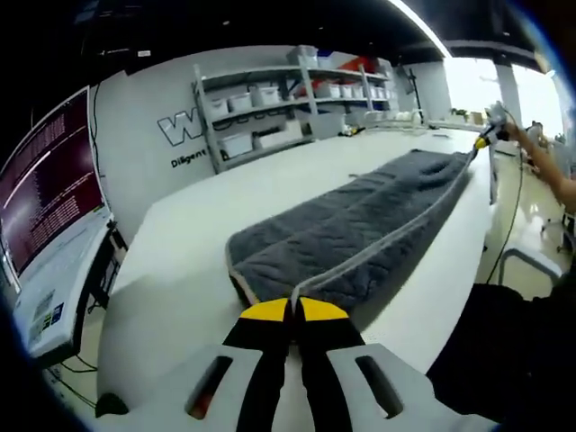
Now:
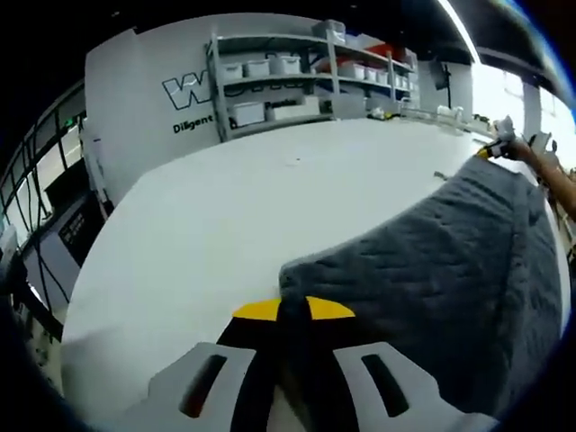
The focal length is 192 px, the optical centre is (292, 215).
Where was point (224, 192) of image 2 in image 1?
[216, 207]
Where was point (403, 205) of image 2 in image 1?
[309, 198]
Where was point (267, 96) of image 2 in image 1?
[253, 126]
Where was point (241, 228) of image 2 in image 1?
[224, 220]
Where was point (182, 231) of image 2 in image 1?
[193, 227]
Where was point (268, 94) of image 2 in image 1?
[254, 123]
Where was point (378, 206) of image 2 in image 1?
[293, 201]
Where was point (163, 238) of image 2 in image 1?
[183, 232]
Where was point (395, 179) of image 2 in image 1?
[316, 184]
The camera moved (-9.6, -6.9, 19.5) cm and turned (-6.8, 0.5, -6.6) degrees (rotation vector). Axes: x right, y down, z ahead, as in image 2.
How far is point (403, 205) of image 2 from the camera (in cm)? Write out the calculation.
Same point in image 1: (309, 198)
Lens distortion: too large to triangulate
Depth ≈ 20.5 cm
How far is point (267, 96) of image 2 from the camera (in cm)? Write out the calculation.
Same point in image 1: (253, 126)
Lens distortion: too large to triangulate
Depth ≈ 231.9 cm
